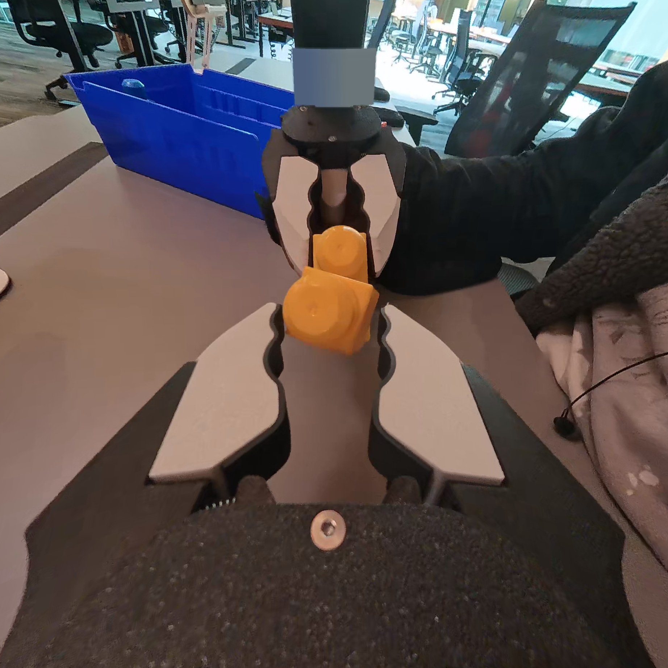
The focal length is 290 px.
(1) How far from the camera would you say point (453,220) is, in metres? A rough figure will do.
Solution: About 0.34 m
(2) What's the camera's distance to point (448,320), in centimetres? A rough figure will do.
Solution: About 31 cm
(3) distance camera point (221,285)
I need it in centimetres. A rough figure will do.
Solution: About 30 cm
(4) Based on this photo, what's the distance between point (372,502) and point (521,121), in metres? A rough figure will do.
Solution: About 1.14 m
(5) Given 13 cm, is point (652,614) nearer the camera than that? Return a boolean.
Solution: False
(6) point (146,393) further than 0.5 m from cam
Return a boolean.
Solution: False
